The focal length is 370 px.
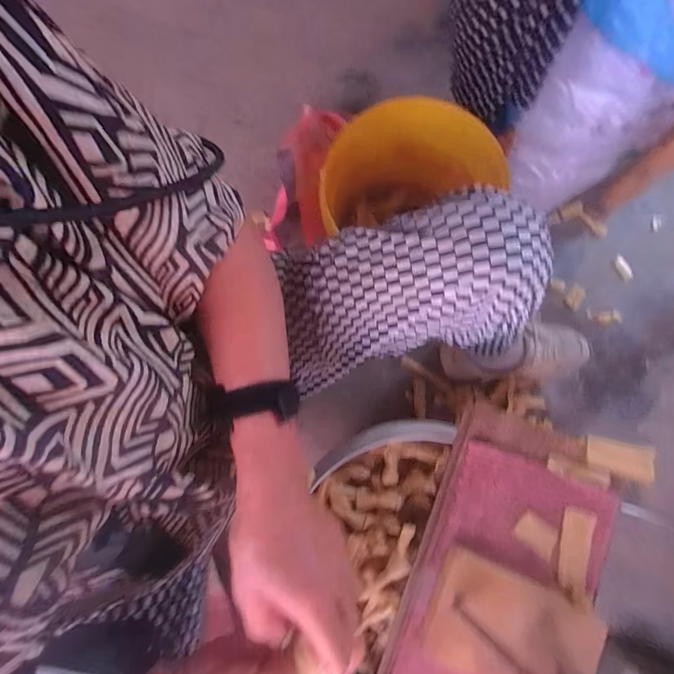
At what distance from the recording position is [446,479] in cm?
37.4

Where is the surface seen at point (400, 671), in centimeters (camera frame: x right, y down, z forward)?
(5.9, 30.6, 34.2)

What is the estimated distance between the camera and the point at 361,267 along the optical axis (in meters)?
0.320

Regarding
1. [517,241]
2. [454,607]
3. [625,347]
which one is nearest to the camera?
[517,241]

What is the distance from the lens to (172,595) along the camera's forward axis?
378 mm

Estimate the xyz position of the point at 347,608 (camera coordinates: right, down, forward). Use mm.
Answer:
(8, 193, 267)

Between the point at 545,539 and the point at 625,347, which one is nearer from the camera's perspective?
the point at 545,539

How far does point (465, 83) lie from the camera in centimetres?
55.5

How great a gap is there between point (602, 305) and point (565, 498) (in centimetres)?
53.1

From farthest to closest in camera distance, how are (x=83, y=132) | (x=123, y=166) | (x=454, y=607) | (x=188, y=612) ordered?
(x=188, y=612), (x=454, y=607), (x=123, y=166), (x=83, y=132)

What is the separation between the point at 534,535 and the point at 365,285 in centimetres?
28.4

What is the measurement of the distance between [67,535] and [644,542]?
870 millimetres

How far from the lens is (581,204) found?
70.4cm

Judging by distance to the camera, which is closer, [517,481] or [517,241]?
[517,241]

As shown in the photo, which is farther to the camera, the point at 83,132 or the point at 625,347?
the point at 625,347

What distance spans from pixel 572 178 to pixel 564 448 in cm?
53.7

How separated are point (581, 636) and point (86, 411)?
0.413 m

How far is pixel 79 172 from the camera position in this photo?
150mm

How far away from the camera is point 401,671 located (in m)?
0.342

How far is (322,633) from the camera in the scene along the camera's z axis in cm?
25.4

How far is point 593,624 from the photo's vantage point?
321 mm

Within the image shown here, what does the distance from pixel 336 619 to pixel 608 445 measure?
11.83 inches

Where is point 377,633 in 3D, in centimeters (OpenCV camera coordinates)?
(4.3, 30.7, 38.6)
